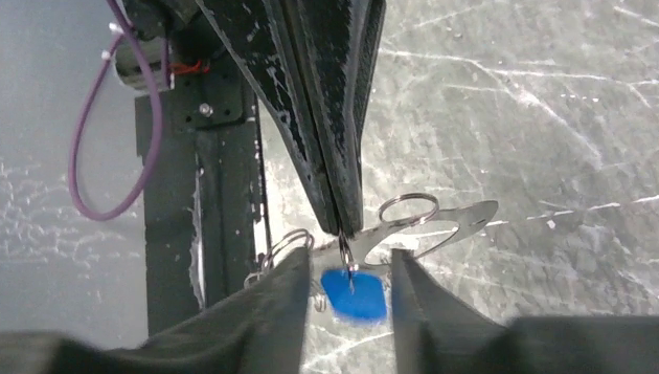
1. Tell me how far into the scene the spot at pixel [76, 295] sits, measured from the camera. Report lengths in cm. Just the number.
44.8
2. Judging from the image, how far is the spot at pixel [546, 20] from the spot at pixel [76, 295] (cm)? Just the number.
52.8
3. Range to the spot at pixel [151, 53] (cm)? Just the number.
47.3
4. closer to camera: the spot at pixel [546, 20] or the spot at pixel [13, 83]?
spot at pixel [546, 20]
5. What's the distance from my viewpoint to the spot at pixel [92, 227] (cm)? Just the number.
46.3
